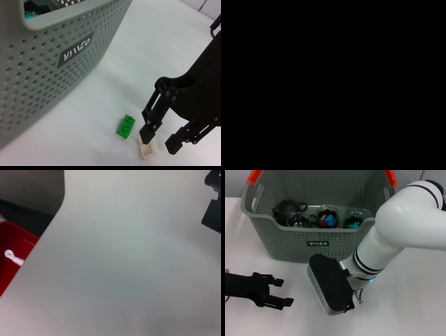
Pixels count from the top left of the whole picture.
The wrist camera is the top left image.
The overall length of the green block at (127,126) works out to 0.031 m.
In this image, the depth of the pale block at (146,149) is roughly 0.302 m.
